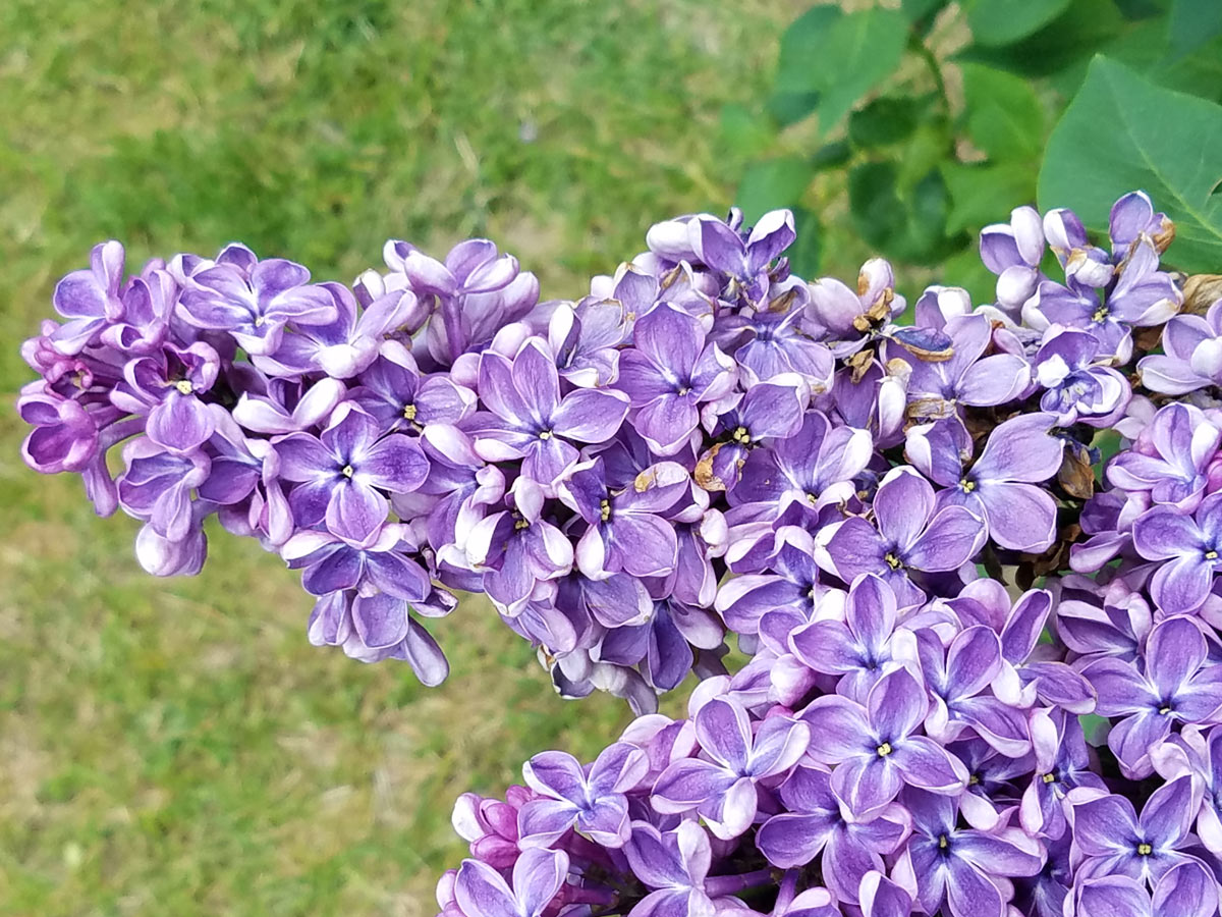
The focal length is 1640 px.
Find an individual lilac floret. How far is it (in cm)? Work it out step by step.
Position in the image: (880, 746)
Edges: (802, 710), (965, 784)
Apparent size = √((965 − 802)² + (784 − 710)²) = 179 px
Real size ≈ 2.2 cm
Depth = focal length × real size ÷ apparent size = 1640 × 2.2 ÷ 179 = 20.2 cm
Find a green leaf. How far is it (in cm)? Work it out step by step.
Position in the image: (839, 56)
Edges: (776, 88), (905, 22)
Apparent size = √((905 − 776)² + (88 − 22)²) = 145 px
Real size ≈ 3.4 cm
Depth = focal length × real size ÷ apparent size = 1640 × 3.4 ÷ 145 = 38.5 cm
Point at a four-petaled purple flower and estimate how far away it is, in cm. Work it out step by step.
Position in the image: (729, 766)
Edges: (662, 812), (788, 717)
Apparent size = √((788 − 662)² + (812 − 717)²) = 158 px
Real size ≈ 2.0 cm
Depth = focal length × real size ÷ apparent size = 1640 × 2.0 ÷ 158 = 20.8 cm
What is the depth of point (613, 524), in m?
0.218
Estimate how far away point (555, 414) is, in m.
0.215
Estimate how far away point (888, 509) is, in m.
0.218
